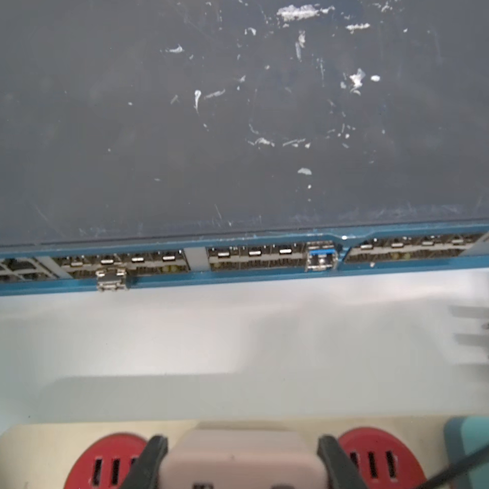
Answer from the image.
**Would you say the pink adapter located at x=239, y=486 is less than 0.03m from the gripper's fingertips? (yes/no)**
Yes

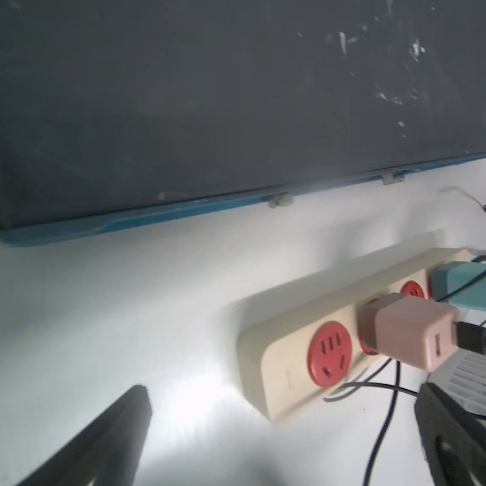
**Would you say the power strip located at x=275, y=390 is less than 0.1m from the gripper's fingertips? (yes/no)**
Yes

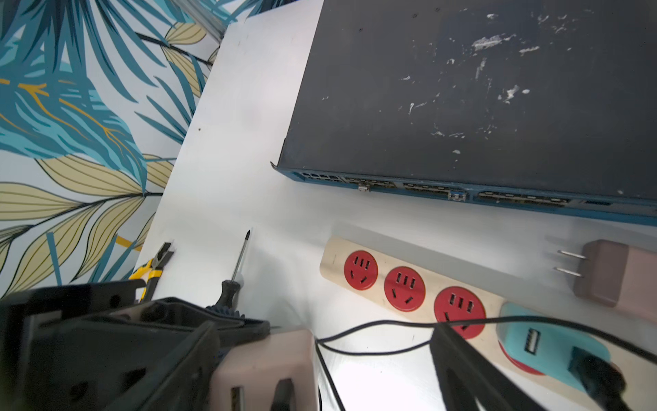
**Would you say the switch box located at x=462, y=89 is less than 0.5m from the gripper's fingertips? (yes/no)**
Yes

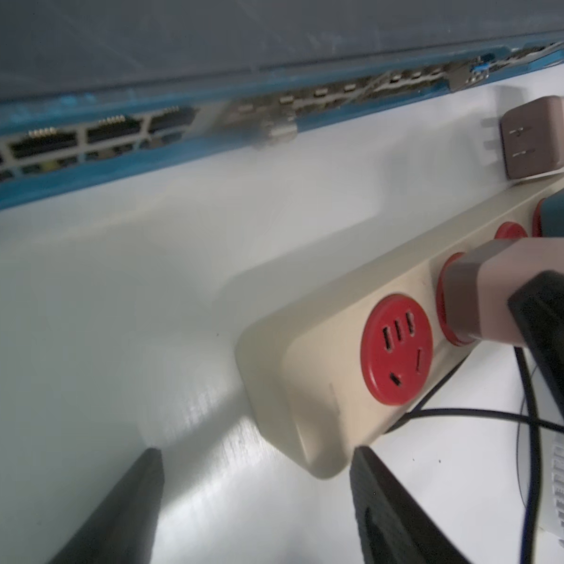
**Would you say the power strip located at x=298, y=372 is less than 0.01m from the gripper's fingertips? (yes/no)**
No

